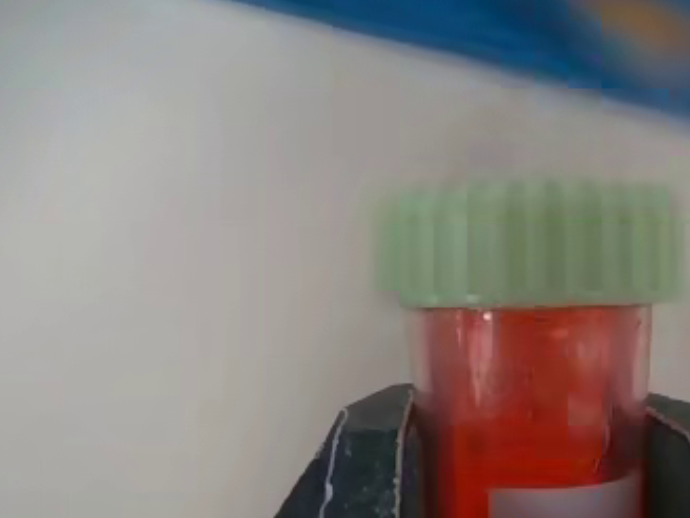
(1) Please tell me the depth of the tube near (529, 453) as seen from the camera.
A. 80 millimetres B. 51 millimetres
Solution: A
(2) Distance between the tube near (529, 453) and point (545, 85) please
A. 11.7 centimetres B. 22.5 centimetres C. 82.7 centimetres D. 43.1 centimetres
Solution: A
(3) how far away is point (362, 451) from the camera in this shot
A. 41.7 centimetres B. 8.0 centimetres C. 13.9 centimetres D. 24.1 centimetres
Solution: B
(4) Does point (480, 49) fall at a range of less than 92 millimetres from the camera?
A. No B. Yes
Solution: A
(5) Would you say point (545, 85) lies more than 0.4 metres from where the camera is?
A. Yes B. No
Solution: B
